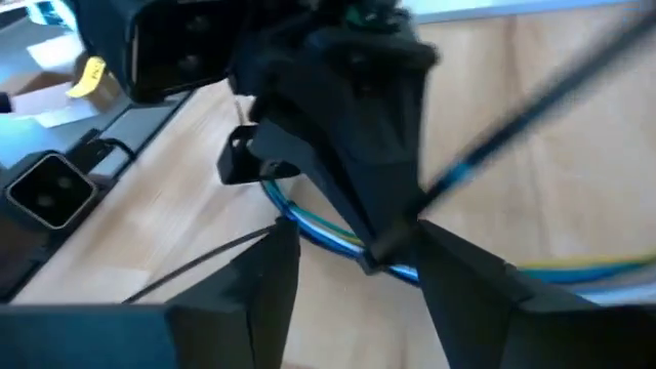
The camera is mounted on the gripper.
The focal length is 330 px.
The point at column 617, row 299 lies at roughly 12.8 centimetres from the camera.
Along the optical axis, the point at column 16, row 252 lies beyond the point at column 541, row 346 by 19.4 centimetres.
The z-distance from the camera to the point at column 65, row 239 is 24.5 centimetres.
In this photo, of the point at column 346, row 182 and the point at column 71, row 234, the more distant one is the point at column 71, row 234.
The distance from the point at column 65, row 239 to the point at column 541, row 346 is 29.9 centimetres.
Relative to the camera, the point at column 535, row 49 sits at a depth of 25.6 centimetres.
